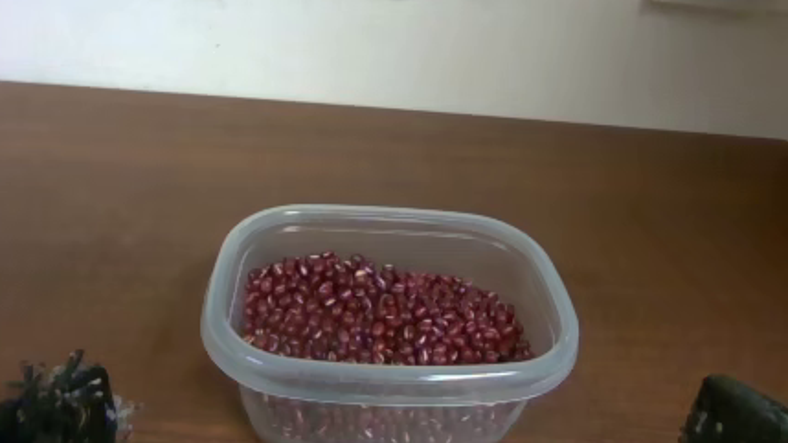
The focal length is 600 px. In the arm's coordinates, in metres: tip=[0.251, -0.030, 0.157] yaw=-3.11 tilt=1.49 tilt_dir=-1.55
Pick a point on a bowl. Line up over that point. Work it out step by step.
Bowl: pixel (329, 408)
Going straight down, the gripper lands: below the picture
Gap right in the picture ≈ -0.019 m
Gap up in the picture ≈ 0.099 m
Picture right, in the arm's axes = (cos(yaw), sin(yaw)) = (cos(-3.11), sin(-3.11)) = (-1.000, -0.032)
Picture up, in the arm's axes = (-sin(yaw), cos(yaw)) = (0.032, -1.000)
Move = gap right × picture right + gap up × picture up = -0.019 × (-1.000, -0.032) + 0.099 × (0.032, -1.000) = (0.022, -0.098) m
New position = tip + move = (0.251, -0.030) + (0.022, -0.098) = (0.273, -0.128) m
Length of the move = √(0.022² + (-0.098)²) = 0.100 m
Lined up already (within 0.02 m)? 0.100 ≥ 0.02, so no
